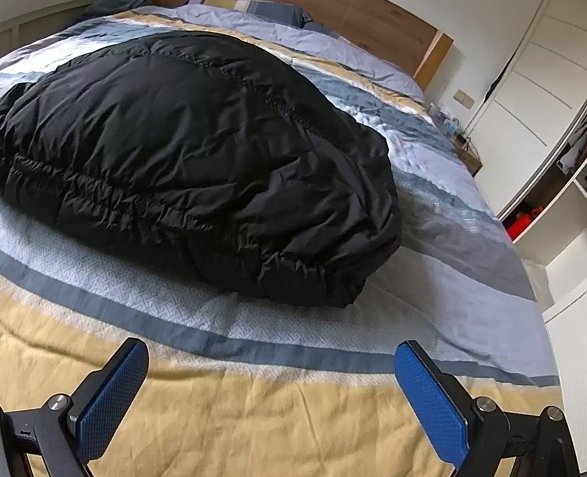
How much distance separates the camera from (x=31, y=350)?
0.154m

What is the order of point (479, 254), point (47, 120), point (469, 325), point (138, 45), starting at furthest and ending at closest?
point (479, 254) > point (469, 325) > point (138, 45) > point (47, 120)

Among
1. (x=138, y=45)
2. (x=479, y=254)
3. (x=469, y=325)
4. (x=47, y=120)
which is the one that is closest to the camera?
(x=47, y=120)

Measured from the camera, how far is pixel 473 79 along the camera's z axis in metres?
1.525

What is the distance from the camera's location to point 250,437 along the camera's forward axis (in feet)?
0.626

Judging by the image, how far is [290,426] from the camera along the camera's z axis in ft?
0.680

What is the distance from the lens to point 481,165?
1.592m

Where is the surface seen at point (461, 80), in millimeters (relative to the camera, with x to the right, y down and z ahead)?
(1183, -1109, 1554)

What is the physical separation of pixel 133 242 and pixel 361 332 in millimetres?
240

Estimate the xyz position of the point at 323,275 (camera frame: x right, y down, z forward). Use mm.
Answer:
(25, 30, 235)

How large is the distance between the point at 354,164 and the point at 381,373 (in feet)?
0.733

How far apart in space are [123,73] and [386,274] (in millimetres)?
380

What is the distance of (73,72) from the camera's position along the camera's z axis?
206mm

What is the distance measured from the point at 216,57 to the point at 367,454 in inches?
17.15

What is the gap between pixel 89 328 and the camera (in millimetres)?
191

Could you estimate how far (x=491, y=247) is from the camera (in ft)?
1.799

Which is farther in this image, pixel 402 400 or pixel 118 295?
pixel 402 400

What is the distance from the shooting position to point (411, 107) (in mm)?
1155

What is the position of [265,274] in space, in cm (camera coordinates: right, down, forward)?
(-2.2, 2.9, 22.8)

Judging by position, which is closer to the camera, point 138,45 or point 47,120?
point 47,120

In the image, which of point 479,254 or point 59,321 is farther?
point 479,254

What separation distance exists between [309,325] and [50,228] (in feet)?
0.968

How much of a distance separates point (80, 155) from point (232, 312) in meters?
0.197
